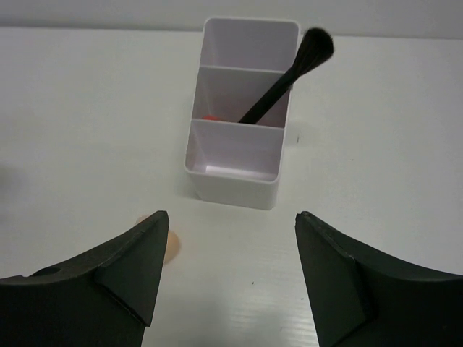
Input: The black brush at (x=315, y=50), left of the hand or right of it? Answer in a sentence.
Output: Relative to the end effector, the black brush at (x=315, y=50) falls on the right.
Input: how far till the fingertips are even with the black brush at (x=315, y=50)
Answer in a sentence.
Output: Depth-wise, along the approach, the black brush at (x=315, y=50) lies in front of the fingers by 152 millimeters.
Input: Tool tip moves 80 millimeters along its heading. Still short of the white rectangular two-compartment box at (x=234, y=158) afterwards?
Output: yes
